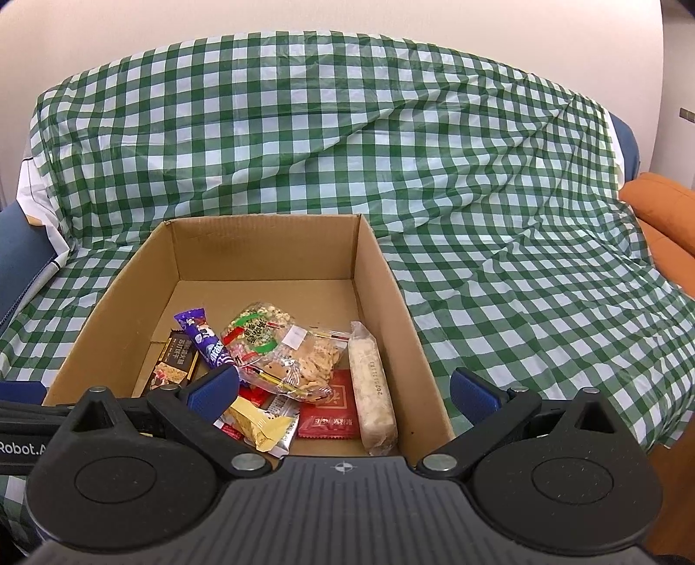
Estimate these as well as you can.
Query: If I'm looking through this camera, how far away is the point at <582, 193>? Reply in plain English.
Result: Somewhere near 0.789 meters.
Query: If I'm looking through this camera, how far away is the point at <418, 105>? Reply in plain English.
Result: Somewhere near 0.629 meters.
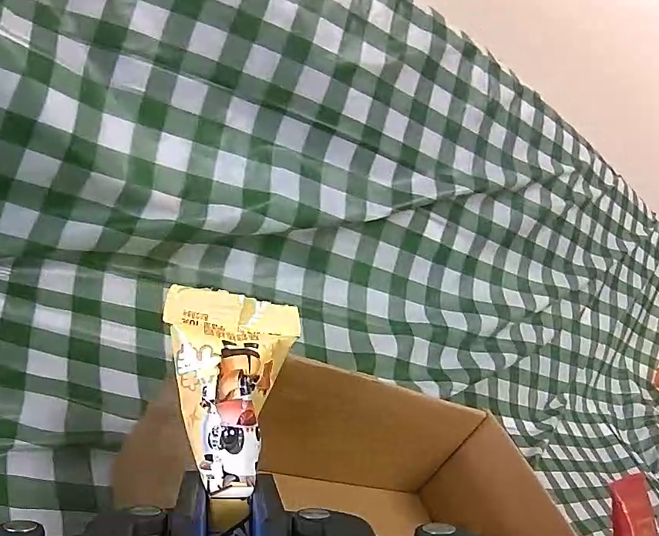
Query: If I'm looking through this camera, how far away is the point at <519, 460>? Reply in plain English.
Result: Somewhere near 0.424 meters.
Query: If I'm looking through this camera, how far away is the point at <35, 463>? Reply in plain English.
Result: Somewhere near 0.324 meters.
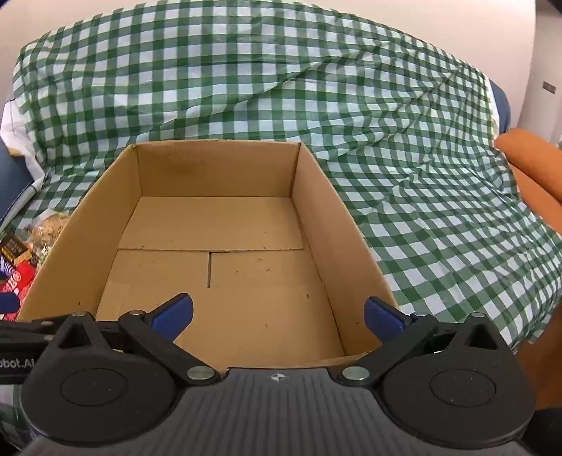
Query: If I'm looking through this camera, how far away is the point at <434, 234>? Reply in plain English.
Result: Somewhere near 0.469 meters.
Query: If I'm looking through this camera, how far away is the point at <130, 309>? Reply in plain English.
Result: Somewhere near 0.256 meters.
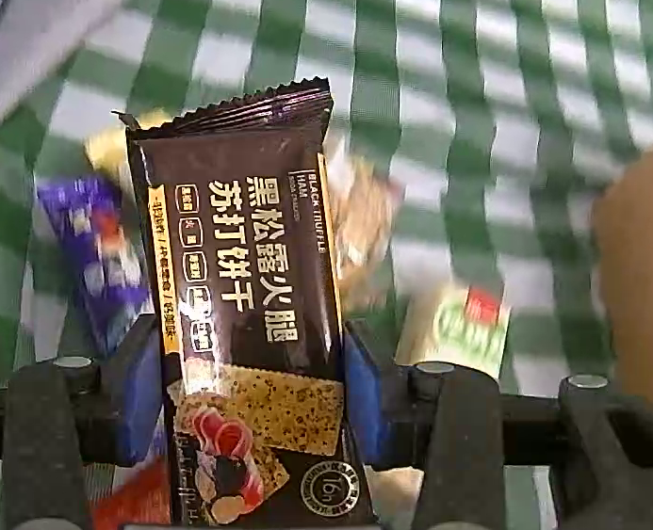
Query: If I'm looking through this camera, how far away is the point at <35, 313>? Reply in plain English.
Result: Somewhere near 0.262 meters.
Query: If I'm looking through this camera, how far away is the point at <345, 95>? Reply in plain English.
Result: Somewhere near 0.383 meters.
